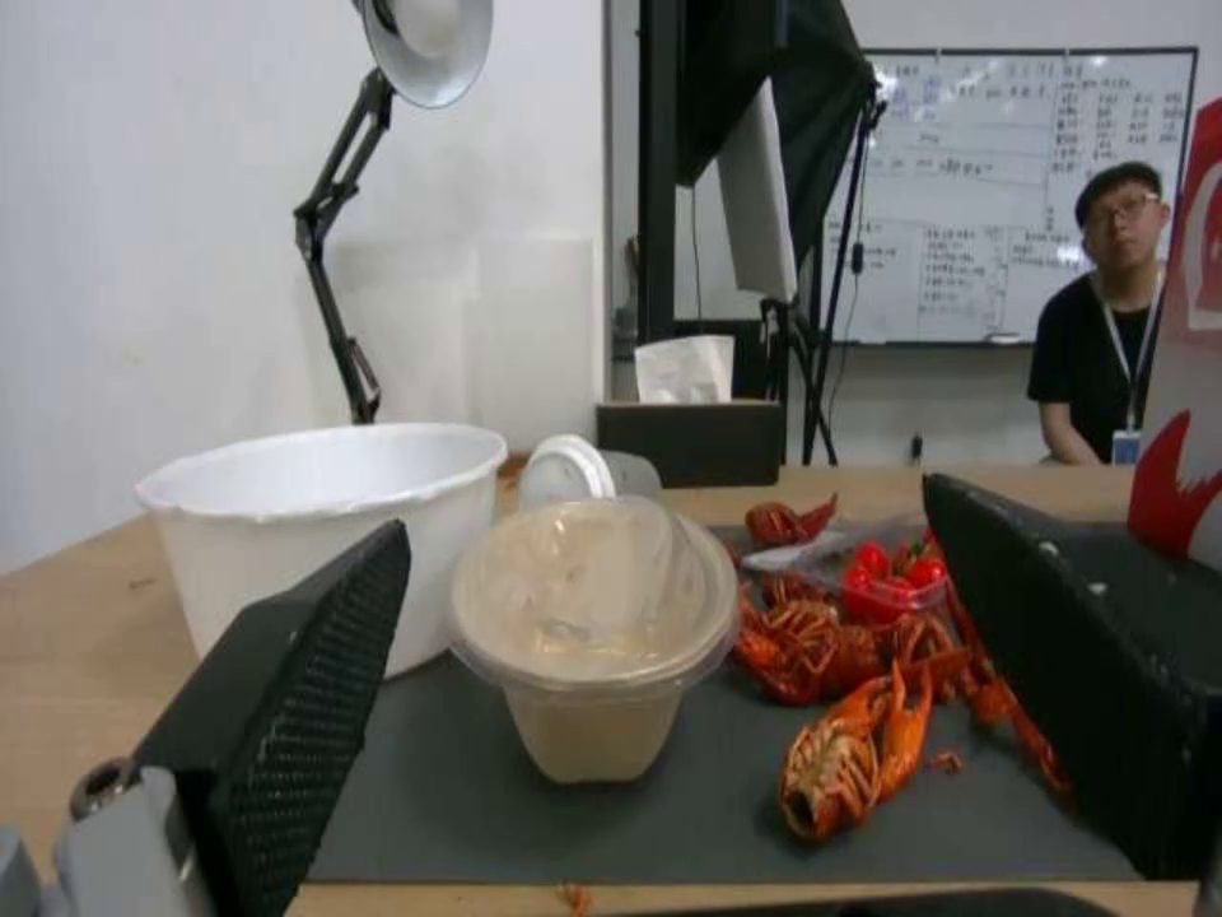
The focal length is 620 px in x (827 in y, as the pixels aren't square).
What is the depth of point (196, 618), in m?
0.36
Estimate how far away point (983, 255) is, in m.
2.54
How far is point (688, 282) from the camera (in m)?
2.90
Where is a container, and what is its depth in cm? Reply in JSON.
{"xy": [605, 670], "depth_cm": 24.1}
